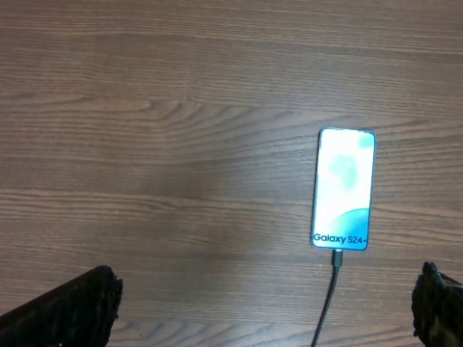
State whether the phone located at (345, 150) appears left or right of the gripper.
right
Determine the axial distance between the fingertips and the phone located at (345, 150).
31.4 centimetres
